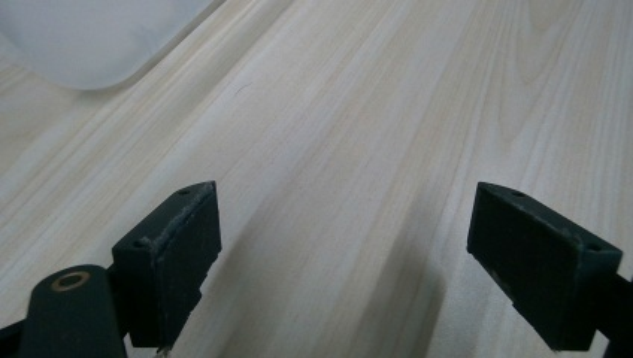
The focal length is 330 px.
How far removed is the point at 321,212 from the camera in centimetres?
12.2

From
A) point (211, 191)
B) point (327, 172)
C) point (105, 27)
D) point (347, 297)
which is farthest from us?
point (105, 27)

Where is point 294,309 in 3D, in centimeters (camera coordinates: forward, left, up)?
(10.7, 0.7, -4.3)

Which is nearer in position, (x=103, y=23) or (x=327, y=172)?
(x=327, y=172)

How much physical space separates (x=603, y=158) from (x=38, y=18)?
26.8 cm

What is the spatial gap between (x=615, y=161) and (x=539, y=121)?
35 mm

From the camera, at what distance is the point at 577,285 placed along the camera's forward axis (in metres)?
0.064

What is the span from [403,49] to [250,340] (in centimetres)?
14.6

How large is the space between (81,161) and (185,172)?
0.040 metres

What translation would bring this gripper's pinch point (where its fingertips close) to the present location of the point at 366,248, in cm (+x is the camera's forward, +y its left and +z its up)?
(0.4, -0.8, -1.8)

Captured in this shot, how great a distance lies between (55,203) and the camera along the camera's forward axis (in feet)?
0.382

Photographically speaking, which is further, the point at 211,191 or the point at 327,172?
the point at 327,172

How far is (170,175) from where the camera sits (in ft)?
0.408

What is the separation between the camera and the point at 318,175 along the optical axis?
0.422 ft

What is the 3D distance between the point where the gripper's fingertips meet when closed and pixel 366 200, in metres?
0.015

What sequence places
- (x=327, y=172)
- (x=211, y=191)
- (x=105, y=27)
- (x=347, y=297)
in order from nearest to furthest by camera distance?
(x=211, y=191) → (x=347, y=297) → (x=327, y=172) → (x=105, y=27)

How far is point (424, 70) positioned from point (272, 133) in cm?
8.1

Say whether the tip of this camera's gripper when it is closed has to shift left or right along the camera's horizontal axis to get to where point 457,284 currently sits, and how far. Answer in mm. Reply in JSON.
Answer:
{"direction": "right", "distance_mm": 40}

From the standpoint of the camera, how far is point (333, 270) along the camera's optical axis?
0.113m

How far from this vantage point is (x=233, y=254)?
0.371 feet

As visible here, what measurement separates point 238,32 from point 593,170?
6.85 inches

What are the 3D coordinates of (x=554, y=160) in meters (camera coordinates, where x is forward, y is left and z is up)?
(0.139, -0.103, 0.008)

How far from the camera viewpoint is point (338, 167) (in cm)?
13.1

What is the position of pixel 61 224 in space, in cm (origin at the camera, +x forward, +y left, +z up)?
(11.3, 9.0, -1.6)

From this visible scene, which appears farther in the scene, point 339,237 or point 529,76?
point 529,76

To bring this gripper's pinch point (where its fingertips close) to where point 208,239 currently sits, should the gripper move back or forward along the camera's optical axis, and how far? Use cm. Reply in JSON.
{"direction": "back", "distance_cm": 2.9}

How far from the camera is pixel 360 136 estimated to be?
0.138 meters
